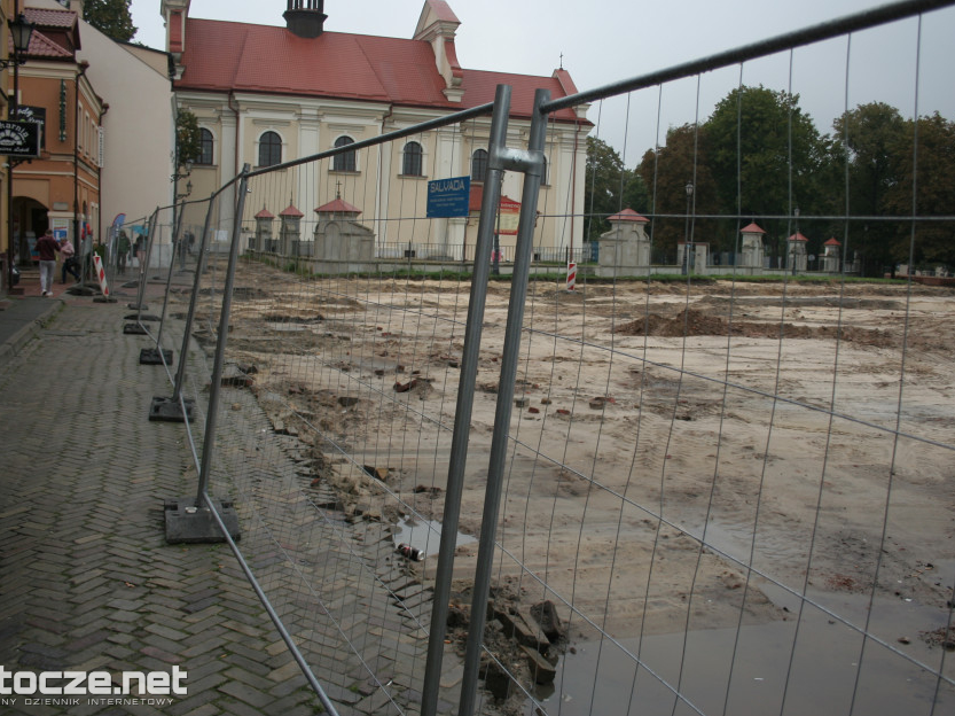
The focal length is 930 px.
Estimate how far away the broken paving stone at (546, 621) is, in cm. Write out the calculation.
Edges: (535, 603), (560, 640)
Actual size: about 20.7 cm
Size in pixels = sqrt((560 - 535)^2 + (640 - 603)^2) = 45 px
Distance from the camera = focal length * actual size / size in pixels = 930 * 20.7 / 45 = 427.8 cm
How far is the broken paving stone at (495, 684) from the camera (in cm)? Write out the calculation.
Edges: (482, 665), (508, 697)
Actual size: about 17.0 cm
Size in pixels = sqrt((508 - 482)^2 + (697 - 665)^2) = 41 px
Distance from the camera = focal length * actual size / size in pixels = 930 * 17.0 / 41 = 385.6 cm
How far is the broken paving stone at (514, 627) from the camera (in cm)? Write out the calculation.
Edges: (488, 606), (548, 648)
Actual size: about 33.2 cm
Size in pixels = sqrt((548 - 488)^2 + (648 - 606)^2) = 73 px
Distance from the camera = focal length * actual size / size in pixels = 930 * 33.2 / 73 = 423.0 cm
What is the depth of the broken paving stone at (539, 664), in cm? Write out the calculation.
Edges: (528, 646), (544, 684)
Actual size: about 17.5 cm
Size in pixels = sqrt((544 - 528)^2 + (684 - 646)^2) = 41 px
Distance from the camera = focal length * actual size / size in pixels = 930 * 17.5 / 41 = 397.0 cm
